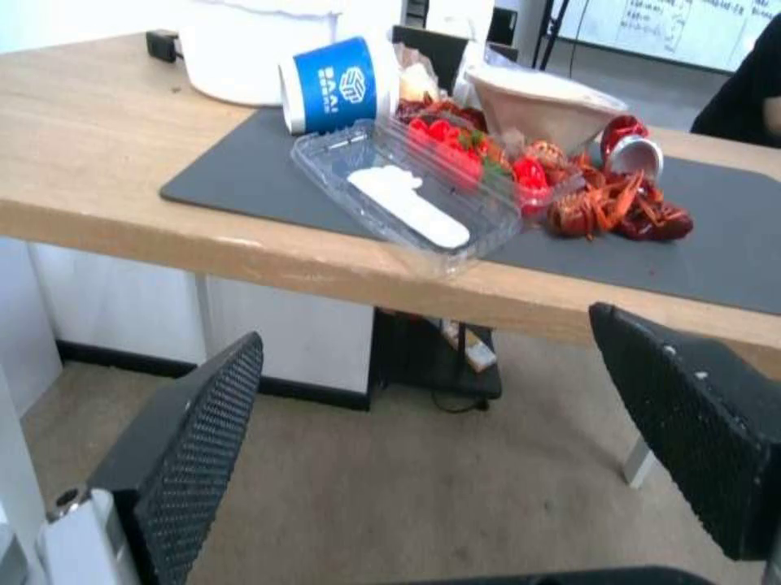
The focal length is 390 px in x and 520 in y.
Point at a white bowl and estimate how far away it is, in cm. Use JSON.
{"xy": [546, 106], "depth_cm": 41.3}
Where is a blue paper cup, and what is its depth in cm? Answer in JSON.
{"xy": [338, 84], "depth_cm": 40.1}
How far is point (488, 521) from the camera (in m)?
0.987
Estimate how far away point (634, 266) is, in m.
0.305
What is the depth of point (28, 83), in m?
0.421
